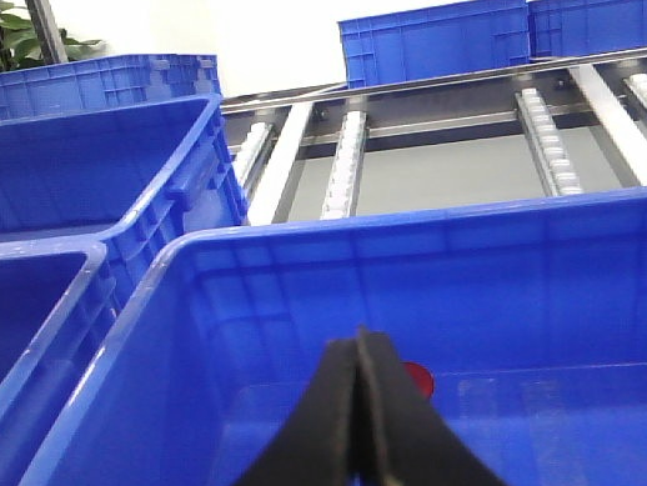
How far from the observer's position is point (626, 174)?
0.739 meters

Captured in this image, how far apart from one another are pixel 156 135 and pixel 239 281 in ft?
1.236

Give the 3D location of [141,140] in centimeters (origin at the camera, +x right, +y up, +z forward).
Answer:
(-23.6, 13.3, 80.5)

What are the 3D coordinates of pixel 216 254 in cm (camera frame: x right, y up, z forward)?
(-8.3, -0.9, 48.2)

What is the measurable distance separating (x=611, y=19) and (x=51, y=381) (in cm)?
171.8

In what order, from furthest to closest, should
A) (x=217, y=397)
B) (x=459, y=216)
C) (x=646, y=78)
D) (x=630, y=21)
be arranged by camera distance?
(x=630, y=21) > (x=646, y=78) > (x=217, y=397) > (x=459, y=216)

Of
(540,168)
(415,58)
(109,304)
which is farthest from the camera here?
(415,58)

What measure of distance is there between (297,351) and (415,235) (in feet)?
0.512

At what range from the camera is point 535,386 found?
0.499 meters

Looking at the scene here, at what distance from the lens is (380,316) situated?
0.498m

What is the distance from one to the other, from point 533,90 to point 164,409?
0.858m

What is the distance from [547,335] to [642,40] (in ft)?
4.892

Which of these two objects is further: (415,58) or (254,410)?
(415,58)

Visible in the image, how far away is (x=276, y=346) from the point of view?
530mm

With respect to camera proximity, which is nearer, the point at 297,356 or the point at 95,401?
the point at 95,401

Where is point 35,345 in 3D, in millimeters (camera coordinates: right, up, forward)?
(-184, -65, 408)

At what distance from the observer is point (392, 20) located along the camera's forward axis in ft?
4.621

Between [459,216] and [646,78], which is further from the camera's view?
[646,78]

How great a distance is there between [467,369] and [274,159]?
20.99 inches

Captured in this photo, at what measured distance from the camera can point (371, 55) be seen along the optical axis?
1437 mm

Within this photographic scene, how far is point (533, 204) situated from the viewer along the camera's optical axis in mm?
430

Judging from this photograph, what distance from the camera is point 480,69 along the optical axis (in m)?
1.411

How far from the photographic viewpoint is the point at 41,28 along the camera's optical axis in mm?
2033
